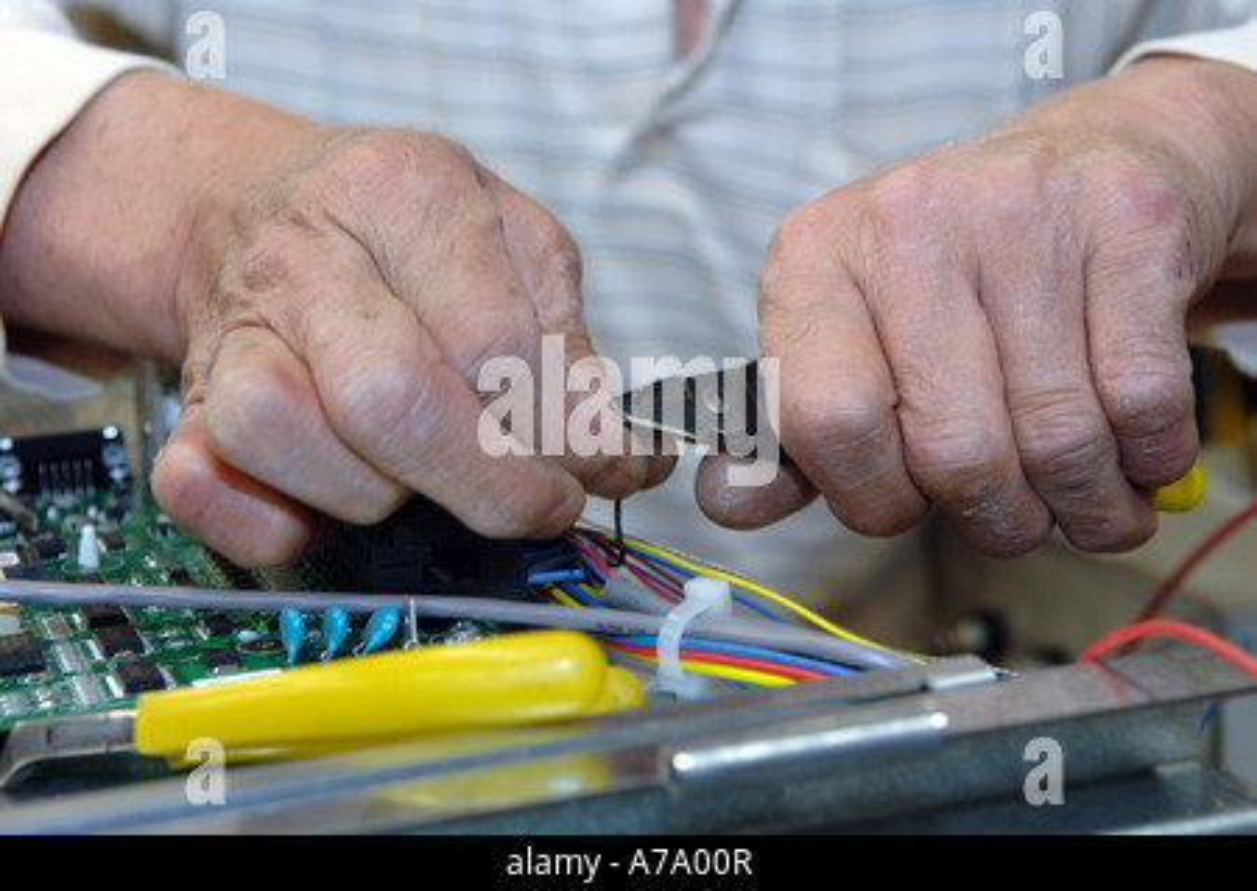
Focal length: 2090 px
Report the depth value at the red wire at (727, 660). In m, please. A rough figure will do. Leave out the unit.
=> 0.37
